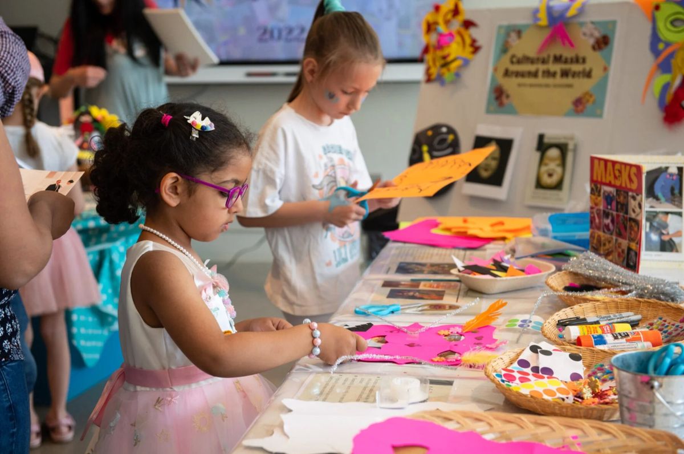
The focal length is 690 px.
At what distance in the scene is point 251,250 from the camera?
503 cm

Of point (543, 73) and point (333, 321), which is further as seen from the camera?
point (543, 73)

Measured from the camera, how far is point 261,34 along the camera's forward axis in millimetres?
4809

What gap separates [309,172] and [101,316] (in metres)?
1.26

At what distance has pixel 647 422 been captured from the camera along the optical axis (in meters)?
0.71

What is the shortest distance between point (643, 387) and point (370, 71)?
117 centimetres

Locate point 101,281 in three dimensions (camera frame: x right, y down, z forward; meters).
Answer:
(-0.91, 0.21, 2.63)

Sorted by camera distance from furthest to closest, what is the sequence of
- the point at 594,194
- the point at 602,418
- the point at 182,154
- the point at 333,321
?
the point at 594,194 → the point at 333,321 → the point at 182,154 → the point at 602,418

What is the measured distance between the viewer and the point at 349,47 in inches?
66.6

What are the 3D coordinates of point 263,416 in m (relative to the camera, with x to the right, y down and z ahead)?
(-0.10, 0.23, 0.86)

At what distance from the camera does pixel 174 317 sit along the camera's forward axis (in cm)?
95

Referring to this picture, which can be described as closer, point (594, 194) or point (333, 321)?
point (333, 321)

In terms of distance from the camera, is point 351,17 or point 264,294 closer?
point 351,17

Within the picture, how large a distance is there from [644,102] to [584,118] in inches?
7.1

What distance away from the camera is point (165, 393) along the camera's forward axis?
3.48ft

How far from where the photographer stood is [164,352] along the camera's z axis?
1051 millimetres

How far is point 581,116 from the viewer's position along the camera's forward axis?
2225mm

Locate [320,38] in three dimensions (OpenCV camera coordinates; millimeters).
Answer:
(-54, -472, 1740)

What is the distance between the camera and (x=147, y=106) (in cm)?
119

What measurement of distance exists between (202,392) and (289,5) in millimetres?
4065

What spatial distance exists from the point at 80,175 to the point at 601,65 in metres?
1.68

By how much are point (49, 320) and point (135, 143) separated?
1.51 m

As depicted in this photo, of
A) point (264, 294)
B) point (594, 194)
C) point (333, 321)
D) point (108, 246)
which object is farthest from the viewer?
point (264, 294)
